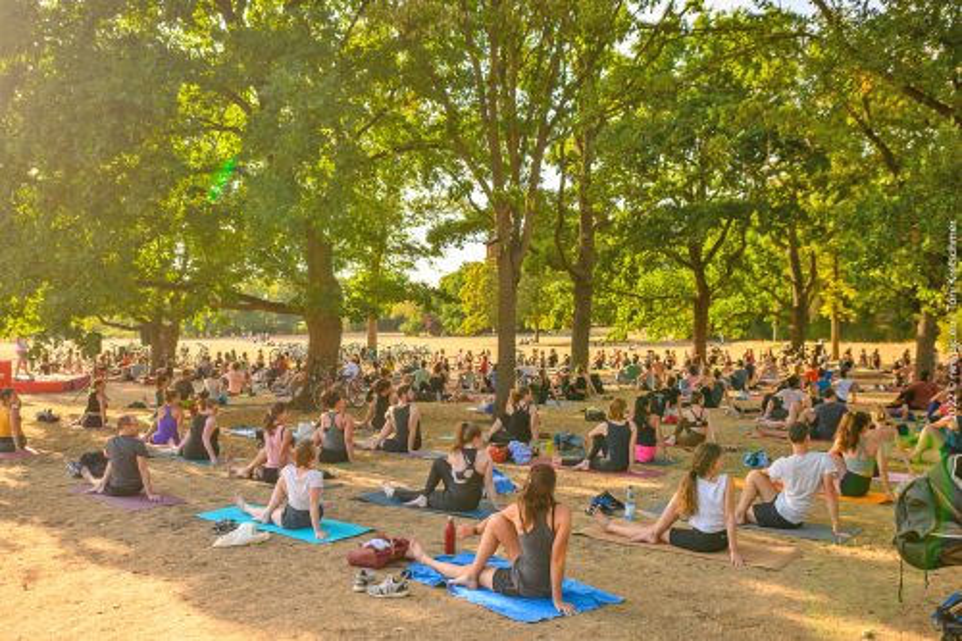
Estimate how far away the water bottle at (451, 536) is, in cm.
846.1
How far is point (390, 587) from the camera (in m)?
7.230
